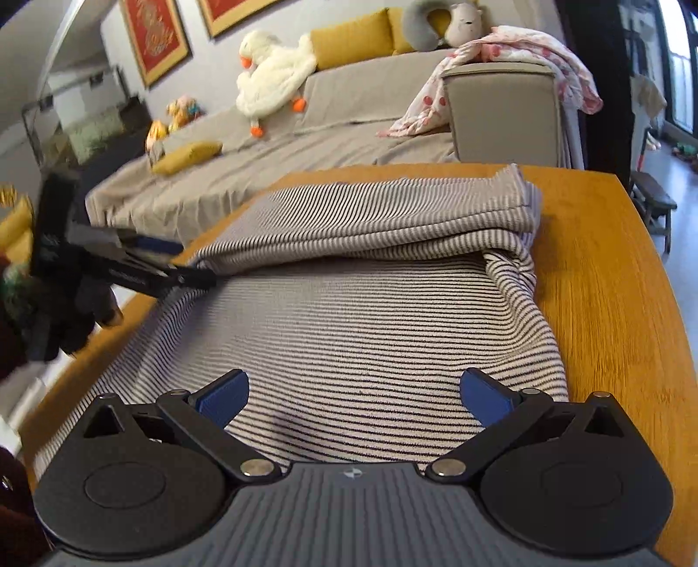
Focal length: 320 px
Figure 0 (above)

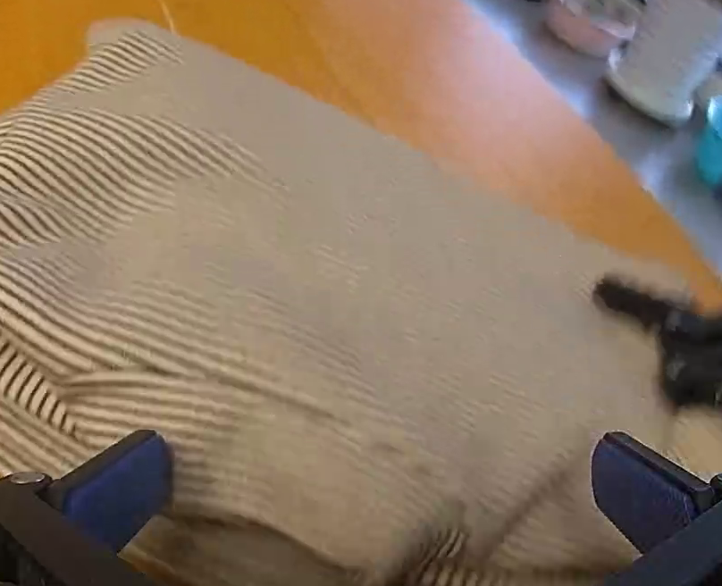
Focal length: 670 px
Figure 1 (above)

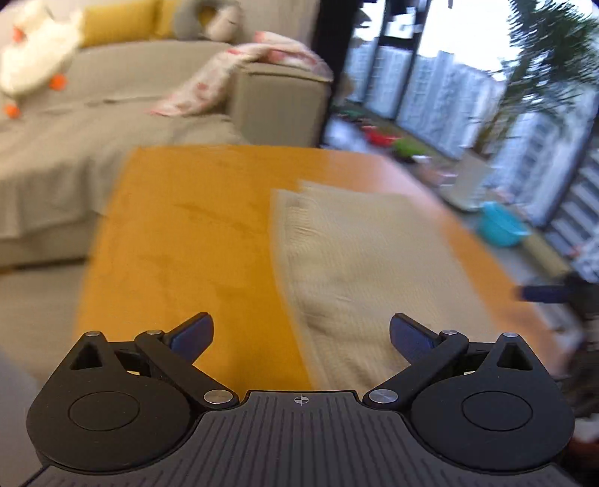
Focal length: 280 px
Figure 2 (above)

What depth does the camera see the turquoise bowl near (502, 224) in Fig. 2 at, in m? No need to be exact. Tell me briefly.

I'd say 1.44m.

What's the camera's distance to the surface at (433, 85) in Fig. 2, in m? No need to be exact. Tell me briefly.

Somewhere near 2.18m.

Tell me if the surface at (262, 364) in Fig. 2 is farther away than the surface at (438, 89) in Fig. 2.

No

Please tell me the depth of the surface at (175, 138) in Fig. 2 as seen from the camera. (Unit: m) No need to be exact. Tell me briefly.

It's 0.67m away.

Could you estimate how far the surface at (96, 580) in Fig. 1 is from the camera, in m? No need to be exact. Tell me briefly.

Close to 0.07m.

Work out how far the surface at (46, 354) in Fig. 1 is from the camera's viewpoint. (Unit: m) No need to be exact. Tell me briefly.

Maybe 0.15m.

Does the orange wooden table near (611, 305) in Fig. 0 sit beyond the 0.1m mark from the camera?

Yes

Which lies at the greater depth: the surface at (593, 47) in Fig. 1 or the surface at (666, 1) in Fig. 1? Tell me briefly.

The more distant is the surface at (593, 47) in Fig. 1.

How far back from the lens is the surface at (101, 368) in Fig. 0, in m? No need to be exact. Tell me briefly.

Its depth is about 0.25m.

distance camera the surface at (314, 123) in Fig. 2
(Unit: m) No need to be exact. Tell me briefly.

The depth is 0.79m.

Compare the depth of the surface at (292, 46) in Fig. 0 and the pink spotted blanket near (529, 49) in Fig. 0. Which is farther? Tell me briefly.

The surface at (292, 46) in Fig. 0 is further away.

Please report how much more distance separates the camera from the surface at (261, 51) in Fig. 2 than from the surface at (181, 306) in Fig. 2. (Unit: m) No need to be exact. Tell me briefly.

That's about 0.48m.

